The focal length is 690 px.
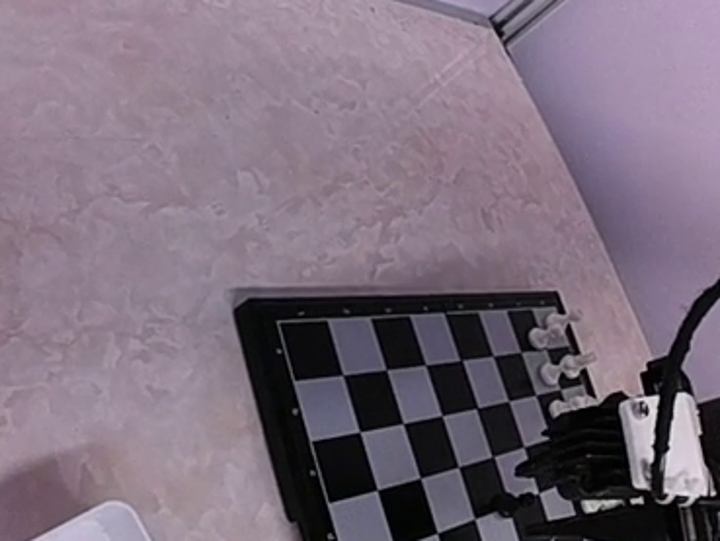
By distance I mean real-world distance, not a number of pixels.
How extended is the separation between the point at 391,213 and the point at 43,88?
0.792 ft

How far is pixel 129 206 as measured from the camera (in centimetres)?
34.4

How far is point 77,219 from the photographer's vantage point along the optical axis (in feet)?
1.054

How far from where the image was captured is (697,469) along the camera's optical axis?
0.253 meters

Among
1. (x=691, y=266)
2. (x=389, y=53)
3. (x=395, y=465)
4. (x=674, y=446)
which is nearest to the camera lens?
(x=674, y=446)

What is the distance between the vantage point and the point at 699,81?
637 mm

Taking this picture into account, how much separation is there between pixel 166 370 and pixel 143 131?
140 mm

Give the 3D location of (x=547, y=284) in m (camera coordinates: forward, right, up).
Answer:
(0.556, 0.155, -0.011)

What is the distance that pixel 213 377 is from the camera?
1.088 feet

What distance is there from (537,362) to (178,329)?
10.15 inches

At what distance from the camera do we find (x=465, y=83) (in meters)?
0.622

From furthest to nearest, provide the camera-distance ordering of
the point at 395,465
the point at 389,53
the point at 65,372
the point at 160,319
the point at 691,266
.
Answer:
1. the point at 691,266
2. the point at 389,53
3. the point at 395,465
4. the point at 160,319
5. the point at 65,372

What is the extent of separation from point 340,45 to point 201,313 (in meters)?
0.276

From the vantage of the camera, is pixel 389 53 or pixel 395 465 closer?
pixel 395 465

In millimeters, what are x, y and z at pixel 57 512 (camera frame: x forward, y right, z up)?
(256, -126, -100)

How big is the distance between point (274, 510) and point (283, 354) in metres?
0.078

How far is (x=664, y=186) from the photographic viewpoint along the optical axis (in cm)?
67.9

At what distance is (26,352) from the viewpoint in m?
0.278

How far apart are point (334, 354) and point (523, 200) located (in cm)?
29.7

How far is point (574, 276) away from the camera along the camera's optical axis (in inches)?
23.31

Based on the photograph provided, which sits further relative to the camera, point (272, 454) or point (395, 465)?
point (395, 465)

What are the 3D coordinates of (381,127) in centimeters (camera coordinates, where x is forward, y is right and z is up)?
(51.0, 1.6, 10.7)

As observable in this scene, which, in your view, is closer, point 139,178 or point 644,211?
point 139,178
